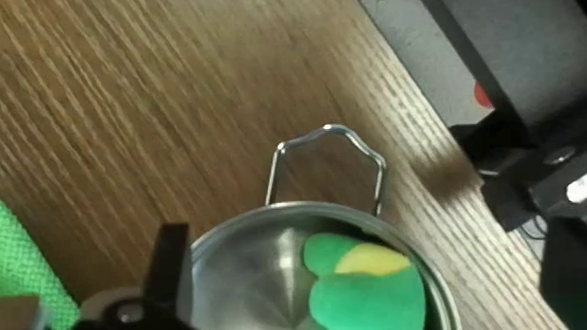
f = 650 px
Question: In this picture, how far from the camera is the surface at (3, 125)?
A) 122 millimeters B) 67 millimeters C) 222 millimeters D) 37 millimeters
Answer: C

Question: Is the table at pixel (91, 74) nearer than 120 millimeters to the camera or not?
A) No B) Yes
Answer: A

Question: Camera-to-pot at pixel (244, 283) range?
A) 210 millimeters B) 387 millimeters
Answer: A

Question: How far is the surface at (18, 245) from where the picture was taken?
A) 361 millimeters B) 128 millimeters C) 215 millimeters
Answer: C

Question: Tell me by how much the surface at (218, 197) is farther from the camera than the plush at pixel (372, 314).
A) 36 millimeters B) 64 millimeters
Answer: A

